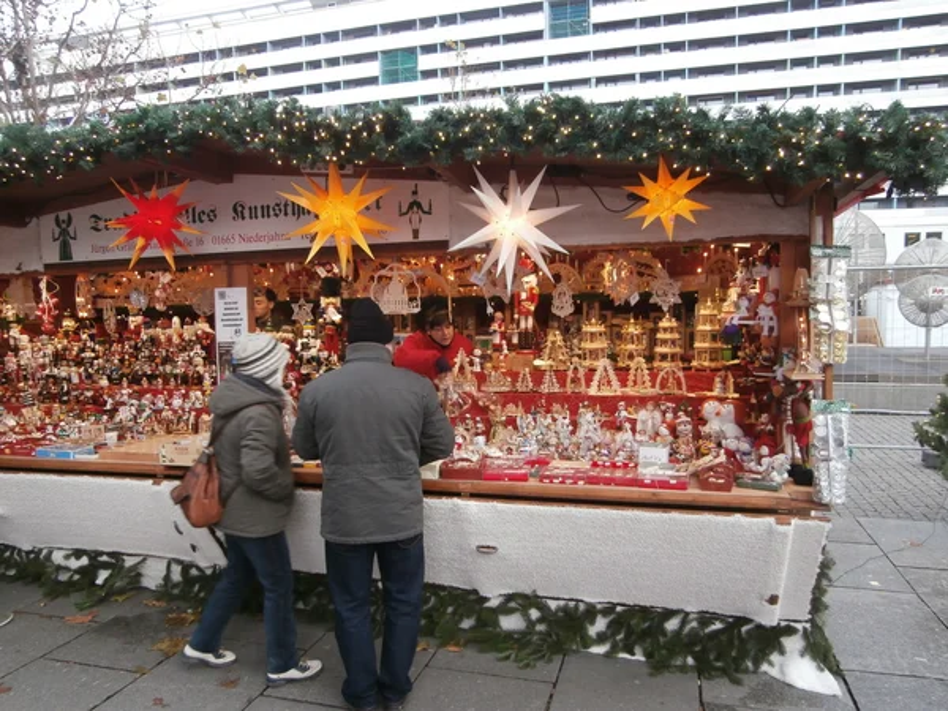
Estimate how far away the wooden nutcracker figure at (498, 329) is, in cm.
614.5
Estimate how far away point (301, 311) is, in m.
6.555
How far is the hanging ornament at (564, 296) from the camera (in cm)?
553.1
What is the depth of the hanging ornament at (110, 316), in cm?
715.0
